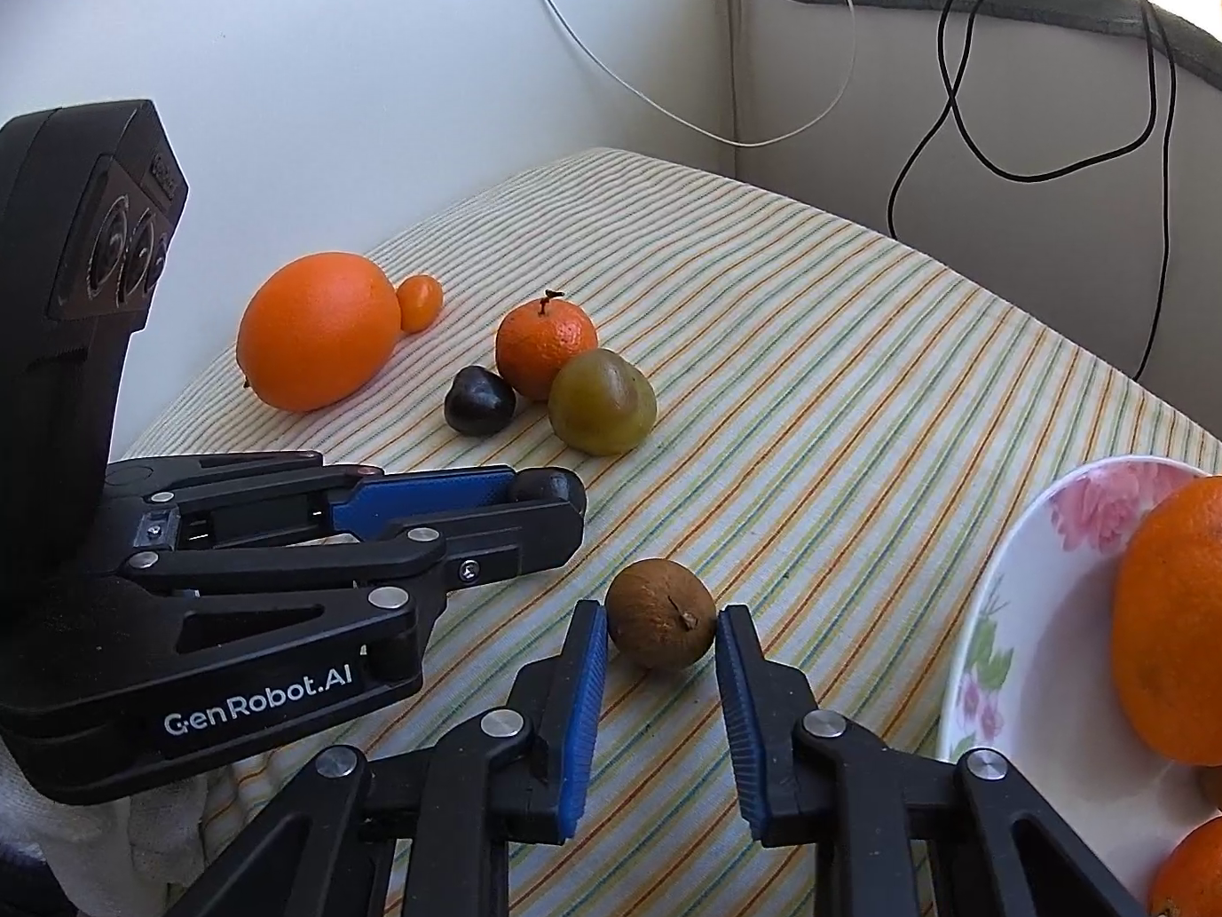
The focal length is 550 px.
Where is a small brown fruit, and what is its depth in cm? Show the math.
Location: (661, 626)
Endpoints: (630, 660), (690, 570)
Span in the image = √((690 − 630)² + (660 − 570)²) = 108 px
Real span ≈ 2.5 cm
Distance = focal length × real span ÷ span in the image = 550 × 2.5 ÷ 108 = 12.7 cm
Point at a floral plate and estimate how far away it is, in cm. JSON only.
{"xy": [1034, 632], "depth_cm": 10.3}
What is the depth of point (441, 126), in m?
0.28
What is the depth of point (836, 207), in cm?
43.6
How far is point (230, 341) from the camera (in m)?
0.26
